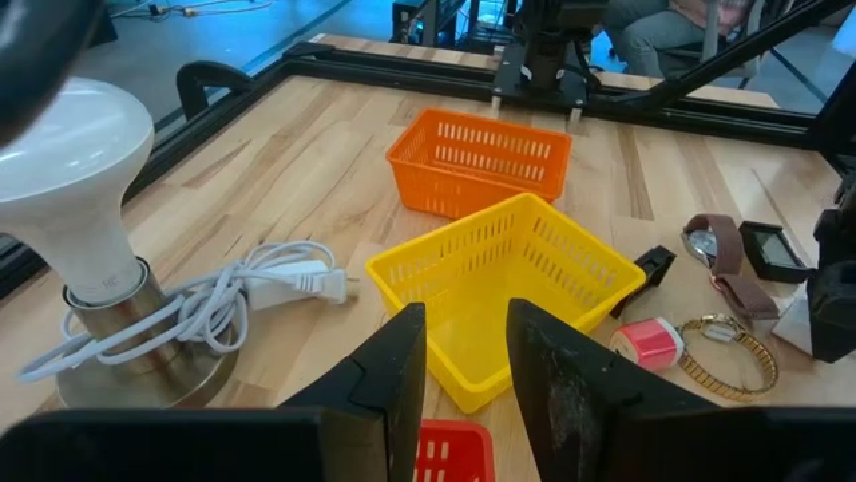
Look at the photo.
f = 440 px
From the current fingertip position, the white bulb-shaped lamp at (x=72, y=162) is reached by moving 145 millimetres to the left, 30 millimetres up and 65 millimetres forward.
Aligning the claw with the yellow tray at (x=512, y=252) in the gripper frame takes 58 millimetres to the right and 74 millimetres down.
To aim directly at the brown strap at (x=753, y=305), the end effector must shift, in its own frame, down.
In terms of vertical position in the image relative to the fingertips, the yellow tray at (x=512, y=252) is further up.
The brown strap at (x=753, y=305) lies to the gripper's right.
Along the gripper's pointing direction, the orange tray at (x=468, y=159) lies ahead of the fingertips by 370 millimetres.
